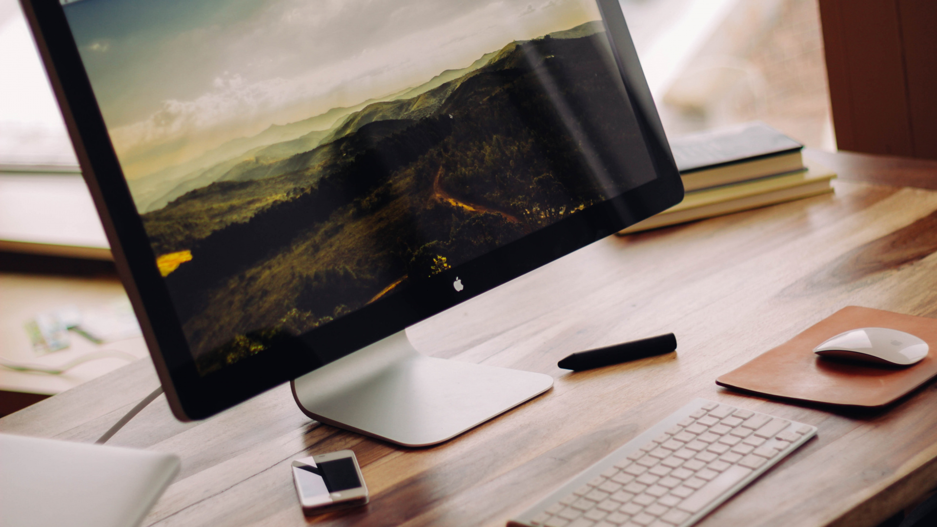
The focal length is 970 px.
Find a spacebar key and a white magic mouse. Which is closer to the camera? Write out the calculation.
Spacebar key: at (714, 490), depth ≈ 75.0 cm
White magic mouse: at (875, 346), depth ≈ 89.0 cm
Comparison: 75.0 < 89.0
Closer: spacebar key
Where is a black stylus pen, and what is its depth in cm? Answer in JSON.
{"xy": [620, 353], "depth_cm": 101.6}
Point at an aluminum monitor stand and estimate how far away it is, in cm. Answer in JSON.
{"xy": [410, 393], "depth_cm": 97.9}
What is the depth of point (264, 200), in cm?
84.7
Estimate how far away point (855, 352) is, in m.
0.889
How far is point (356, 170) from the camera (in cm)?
89.6
